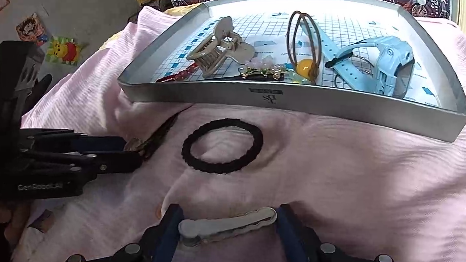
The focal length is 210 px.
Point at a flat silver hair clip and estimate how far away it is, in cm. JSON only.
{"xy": [229, 224], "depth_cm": 9.8}
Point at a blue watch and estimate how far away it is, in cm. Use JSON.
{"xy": [384, 67], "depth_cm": 8.9}
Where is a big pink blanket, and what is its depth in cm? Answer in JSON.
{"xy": [350, 191], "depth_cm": 9.5}
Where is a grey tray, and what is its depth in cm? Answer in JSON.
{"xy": [300, 95], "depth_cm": 12.8}
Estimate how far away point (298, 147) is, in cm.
12.3
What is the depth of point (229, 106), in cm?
16.5
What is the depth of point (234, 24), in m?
0.26
